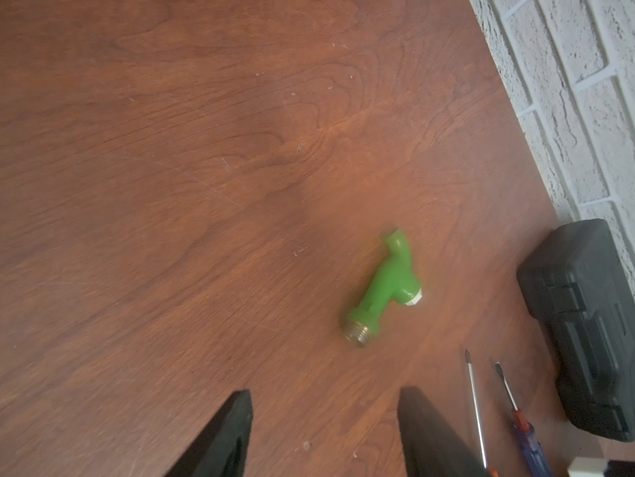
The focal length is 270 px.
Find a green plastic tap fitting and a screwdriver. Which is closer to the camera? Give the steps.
Green plastic tap fitting: at (395, 284), depth ≈ 22.8 cm
Screwdriver: at (530, 449), depth ≈ 30.8 cm
Depths: 22.8 < 30.8
Closer: green plastic tap fitting
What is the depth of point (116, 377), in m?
0.144
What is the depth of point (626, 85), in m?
0.382
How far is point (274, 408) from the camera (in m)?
0.184
